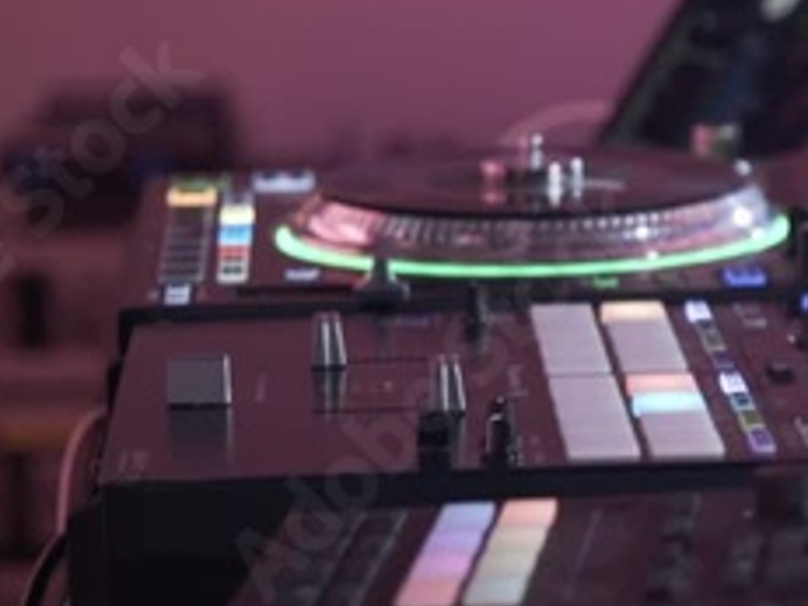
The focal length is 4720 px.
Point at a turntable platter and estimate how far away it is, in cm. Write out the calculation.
Position in the image: (533, 215)
Edges: (278, 232), (781, 215)
Size in pixels = √((781 − 278)² + (232 − 215)²) = 503 px
Real size ≈ 19.3 cm
Distance = focal length × real size / size in pixels = 4720 × 19.3 / 503 = 181.1 cm
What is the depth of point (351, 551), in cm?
129.4
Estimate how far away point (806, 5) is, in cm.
210.5
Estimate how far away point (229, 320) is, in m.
1.696
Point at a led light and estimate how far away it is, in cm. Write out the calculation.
Position in the image: (540, 267)
Edges: (285, 253), (788, 236)
Size in pixels = √((788 − 285)² + (253 − 236)²) = 503 px
Real size ≈ 19.6 cm
Distance = focal length × real size / size in pixels = 4720 × 19.6 / 503 = 183.9 cm
